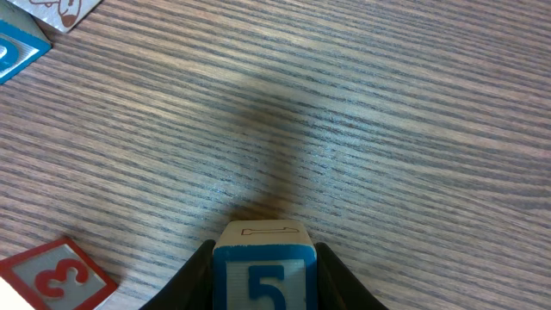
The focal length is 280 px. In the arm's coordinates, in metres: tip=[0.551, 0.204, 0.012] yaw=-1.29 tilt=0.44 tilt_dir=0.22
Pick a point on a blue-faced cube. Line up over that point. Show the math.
Blue-faced cube: at (264, 250)
Where the gripper would land: (272, 256)
Offset right in the picture ≈ -0.003 m
Offset up in the picture ≈ 0.008 m
Picture right, in the arm's axes = (cos(yaw), sin(yaw)) = (cos(-1.29), sin(-1.29)) = (0.277, -0.961)
Picture up, in the arm's axes = (-sin(yaw), cos(yaw)) = (0.961, 0.277)
Move = offset right × picture right + offset up × picture up = -0.003 × (0.277, -0.961) + 0.008 × (0.961, 0.277) = (0.007, 0.005) m
New position = tip + move = (0.551, 0.204) + (0.007, 0.005) = (0.558, 0.209) m
Length of the move = √(0.007² + 0.005²) = 0.009 m
Already lined up (within 0.02 m)? 0.009 < 0.02, so yes
